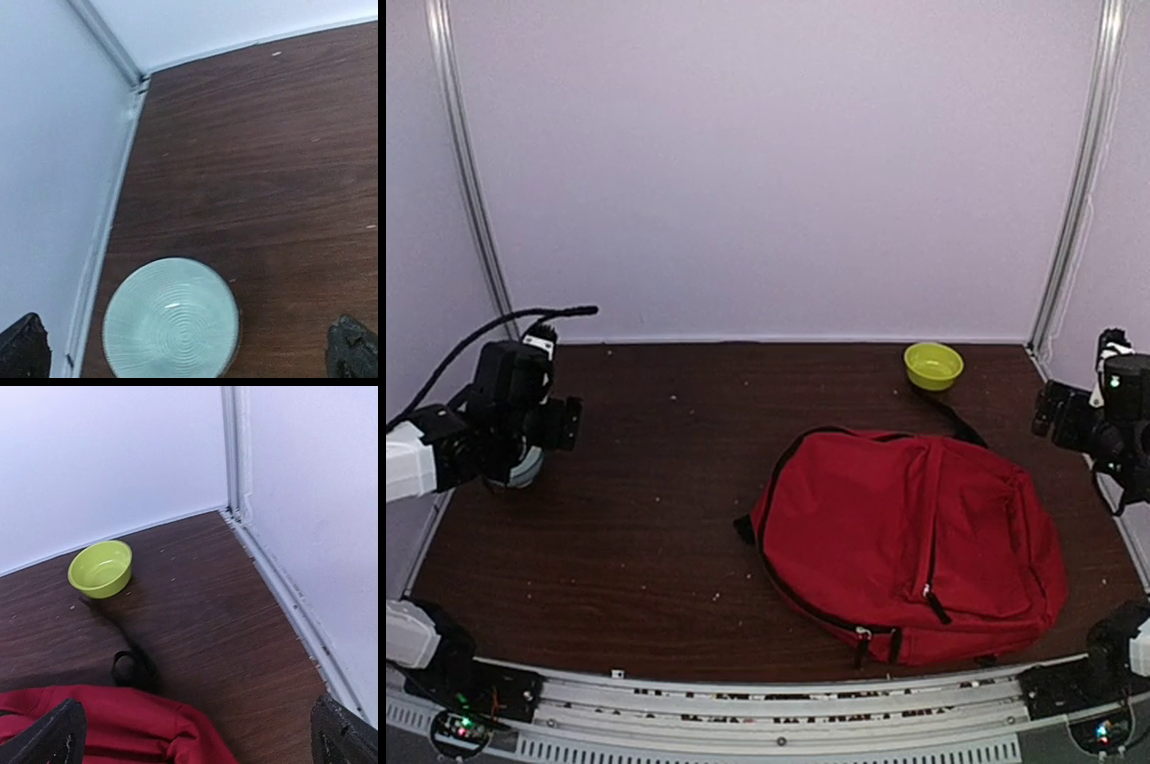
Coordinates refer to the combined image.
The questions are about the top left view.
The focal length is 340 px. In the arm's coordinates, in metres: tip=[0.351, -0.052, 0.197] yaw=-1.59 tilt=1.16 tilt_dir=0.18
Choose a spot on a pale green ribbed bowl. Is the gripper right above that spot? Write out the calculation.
Pale green ribbed bowl: at (170, 320)
Where the gripper would land: (283, 370)
Offset right in the picture: about -0.082 m
Offset up in the picture: about 0.047 m
Picture right, in the arm's axes = (cos(yaw), sin(yaw)) = (cos(-1.59), sin(-1.59)) = (-0.019, -1.000)
Picture up, in the arm's axes = (-sin(yaw), cos(yaw)) = (1.000, -0.019)
Move = offset right * picture right + offset up * picture up = -0.082 * (-0.019, -1.000) + 0.047 * (1.000, -0.019) = (0.049, 0.081) m
New position = tip + move = (0.351, -0.052) + (0.049, 0.081) = (0.400, 0.029) m
Distance to move = sqrt(0.049^2 + 0.081^2) = 0.095 m
Lined up (within 0.02 m)? 0.095 >= 0.02, so no
